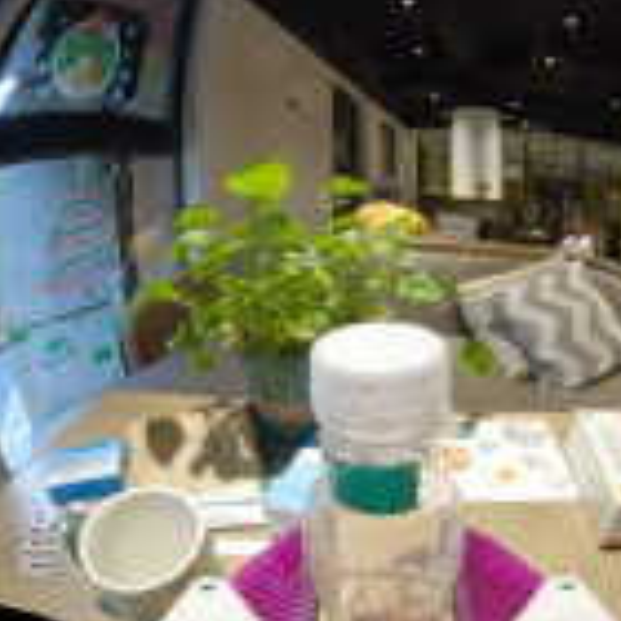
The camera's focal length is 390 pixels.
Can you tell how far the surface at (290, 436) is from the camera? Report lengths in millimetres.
388 millimetres.
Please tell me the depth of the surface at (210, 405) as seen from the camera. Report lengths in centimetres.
53 centimetres.
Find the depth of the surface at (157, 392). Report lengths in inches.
39 inches.
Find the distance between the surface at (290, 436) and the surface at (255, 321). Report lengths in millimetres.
128 millimetres.
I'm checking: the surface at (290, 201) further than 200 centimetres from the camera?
Yes.
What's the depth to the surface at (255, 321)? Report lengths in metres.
0.35 metres.
